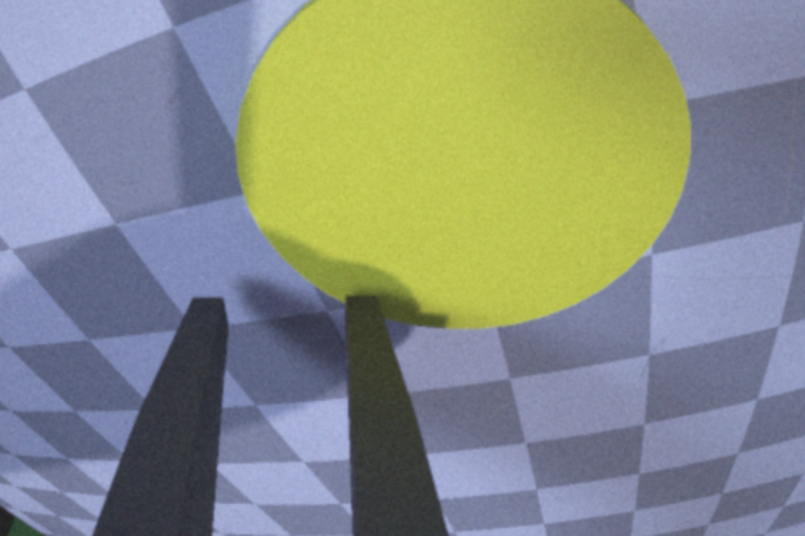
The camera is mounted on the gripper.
Prompt: How far do I need to slide sideways to line up with the coaster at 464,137? Roughly is fine. Don't use digits.
Response: Right by three centimetres.

Prompt: Could you work out how far sideways the hand has to go to line up with the surface at 7,390? Roughly is fine. Don't use digits.
Response: Left by twelve centimetres.

Prompt: What's the depth to the coaster? Roughly is fine. Don't use digits.
Response: Eleven centimetres.

Prompt: Find the distance between the surface at 7,390 and the camera. Roughly is fine. Don't use digits.
Response: Twenty-two centimetres.

Prompt: Find the distance between the surface at 253,26 and the camera. Roughly is fine. Don't use digits.
Response: Eleven centimetres.

